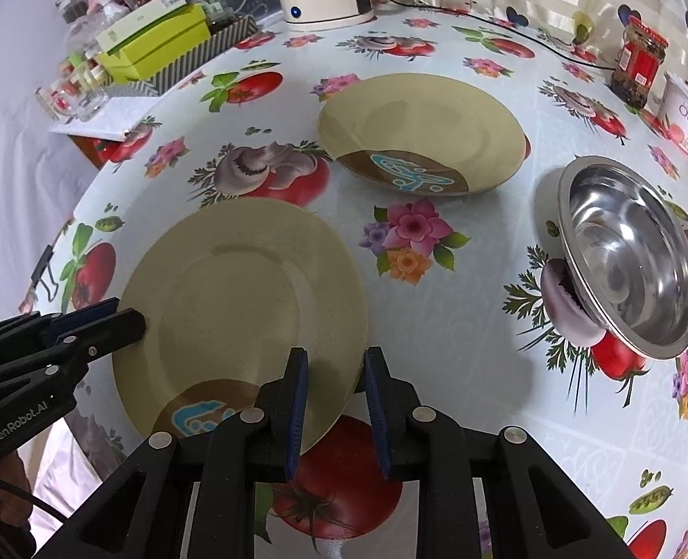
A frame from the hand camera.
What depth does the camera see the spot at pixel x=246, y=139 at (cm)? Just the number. 22.8
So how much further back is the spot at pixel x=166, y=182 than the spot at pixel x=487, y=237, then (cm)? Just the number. 6.2
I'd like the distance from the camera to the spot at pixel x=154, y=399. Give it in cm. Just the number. 12.9
